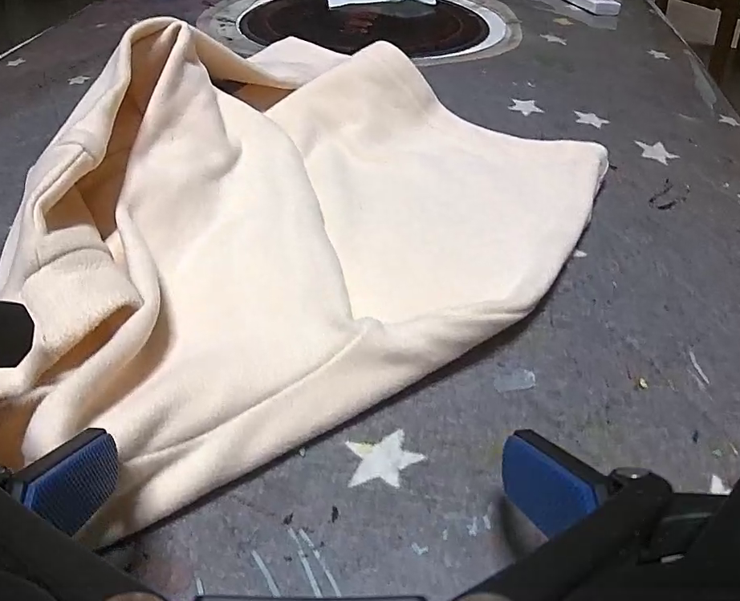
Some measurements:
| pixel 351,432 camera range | 8 inches |
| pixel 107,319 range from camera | 7 inches |
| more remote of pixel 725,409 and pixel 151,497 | Pixel 725,409 |
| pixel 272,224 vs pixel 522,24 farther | Pixel 522,24 |
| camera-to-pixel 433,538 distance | 7 inches |
